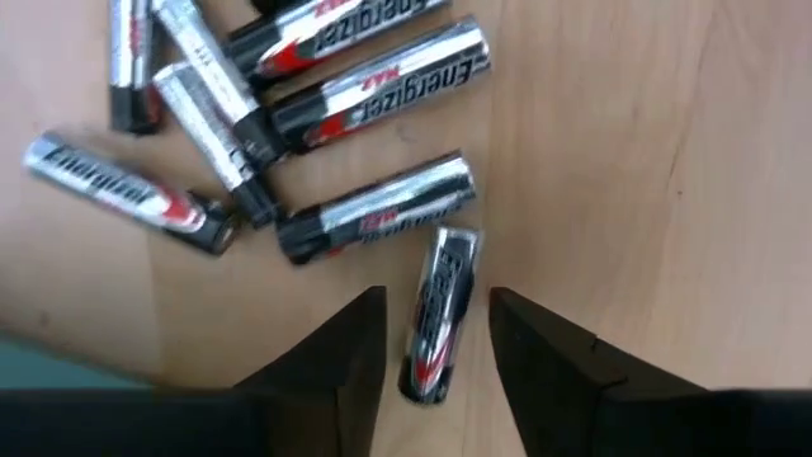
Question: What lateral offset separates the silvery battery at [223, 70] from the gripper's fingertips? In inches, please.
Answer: 2.0 inches left, roughly.

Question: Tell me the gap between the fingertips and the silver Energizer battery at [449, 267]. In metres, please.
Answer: My estimate: 0.014 metres.

